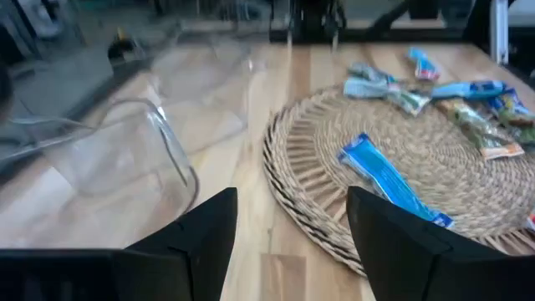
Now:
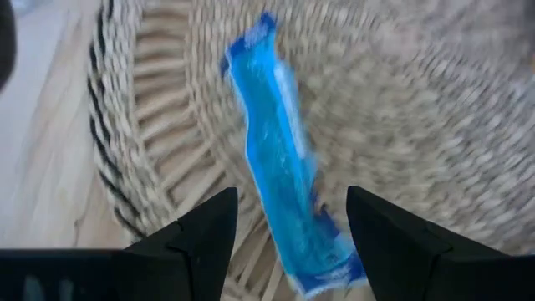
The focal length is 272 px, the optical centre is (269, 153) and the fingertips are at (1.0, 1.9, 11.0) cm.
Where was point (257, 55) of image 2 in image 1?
[362, 148]
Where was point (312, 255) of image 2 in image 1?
[422, 211]
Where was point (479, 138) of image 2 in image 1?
[474, 181]
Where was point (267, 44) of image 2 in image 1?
[367, 143]
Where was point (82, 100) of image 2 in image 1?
[259, 174]
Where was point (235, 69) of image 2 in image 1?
[352, 154]
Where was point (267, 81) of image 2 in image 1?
[374, 155]
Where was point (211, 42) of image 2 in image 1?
[329, 149]
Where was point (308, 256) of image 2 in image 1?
[421, 211]
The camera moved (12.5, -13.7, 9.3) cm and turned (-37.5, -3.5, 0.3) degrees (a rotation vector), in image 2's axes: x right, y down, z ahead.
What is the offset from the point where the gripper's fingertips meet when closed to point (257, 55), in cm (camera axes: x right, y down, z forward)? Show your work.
Match in image 1: (362, 148)
Lens distortion: small
Without the rotation = (362, 148) rotated by (37.5, 3.5, -0.3) degrees = (411, -68)
Disparity in x = 411 - 257 = 154 px
Pixels from centre = 411 - 269 = 142 px
Depth = (focal length × move right - pixels from centre × move ahead) / disparity = (272 × 12.5 - 142 × 9.3) / 154 = (3400 - 1320.6) / 154 = 2079.4 / 154 = 13.5 cm
Right of the camera = (x - centre x) × depth / focal length = (257 - 269) × 13.5 / 272 = -0.6 cm
Down from the camera = (y - centre y) × depth / focal length = (55 - 153) × 13.5 / 272 = -4.9 cm
Offset = (right, down, depth) - fingertips = (-0.6, -4.9, 13.5) - (1.0, 1.9, 11.0) = (-1.6, -6.8, 2.5) cm
Between the fingers? no
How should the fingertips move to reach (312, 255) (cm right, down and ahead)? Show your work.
Match in image 1: (422, 211)
Lens distortion: small
Without the rotation = (422, 211) rotated by (37.5, 3.5, -0.3) degrees = (459, 21)
Disparity in y = 21 - 255 = -234 px
Pixels from centre = 21 - 153 = -132 px
Depth = (focal length × move down - pixels from centre × move ahead) / disparity = (272 × (-13.7) - (-132) × 9.3) / (-234) = (-3726.4 - (-1227.6)) / (-234) = -2498.8 / (-234) = 10.7 cm
Right of the camera = (x - centre x) × depth / focal length = (312 - 269) × 10.7 / 272 = 1.7 cm
Down from the camera = (y - centre y) × depth / focal length = (255 - 153) × 10.7 / 272 = 4.0 cm
Offset = (right, down, depth) - fingertips = (1.7, 4.0, 10.7) - (1.0, 1.9, 11.0) = (0.7, 2.1, -0.3) cm
Between the fingers? no
